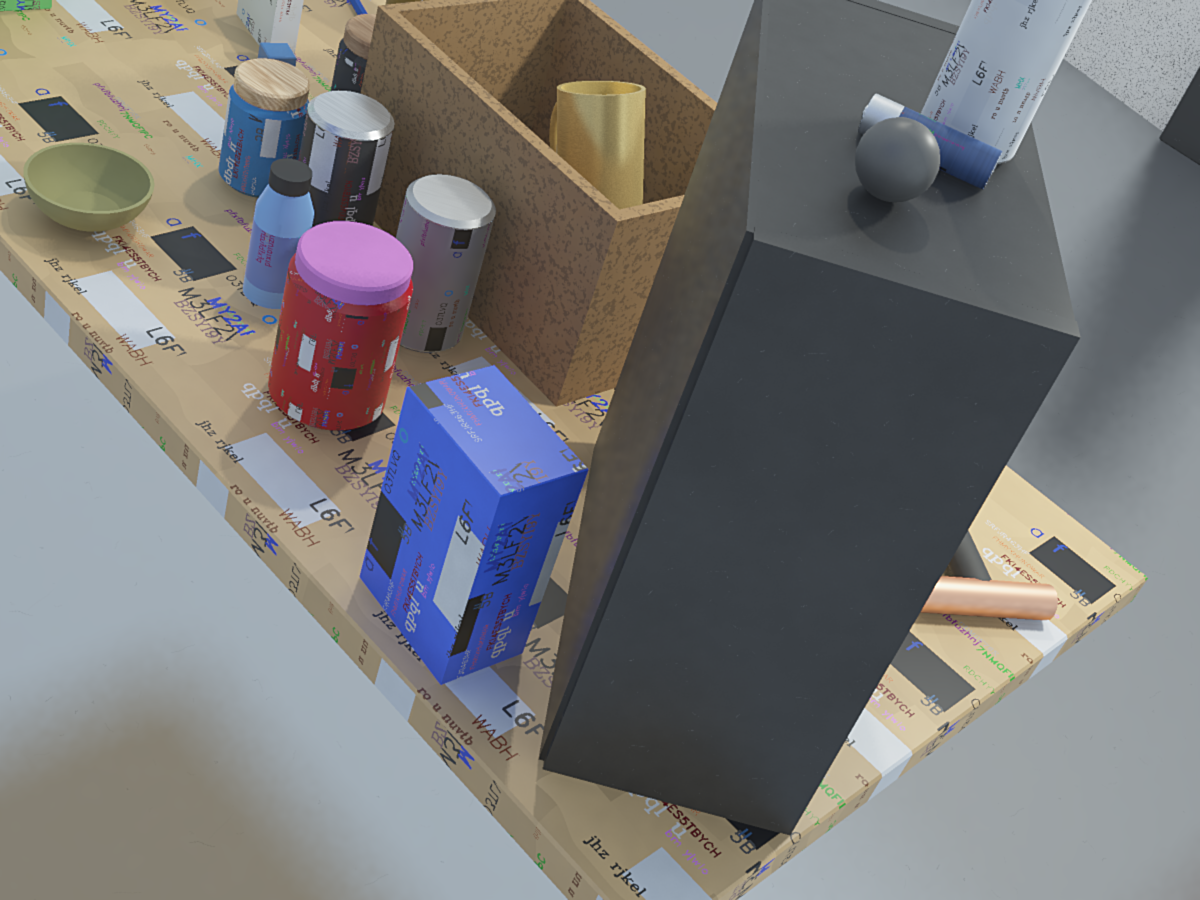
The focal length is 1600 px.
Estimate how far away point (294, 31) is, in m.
1.47
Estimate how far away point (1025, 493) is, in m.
1.29
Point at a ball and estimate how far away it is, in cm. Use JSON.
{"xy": [897, 159], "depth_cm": 74.0}
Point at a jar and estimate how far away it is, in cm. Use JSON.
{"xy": [262, 122], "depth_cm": 125.5}
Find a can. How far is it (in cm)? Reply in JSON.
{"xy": [346, 155], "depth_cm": 119.7}
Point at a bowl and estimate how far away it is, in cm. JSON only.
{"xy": [88, 185], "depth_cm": 124.5}
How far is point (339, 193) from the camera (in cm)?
121.8
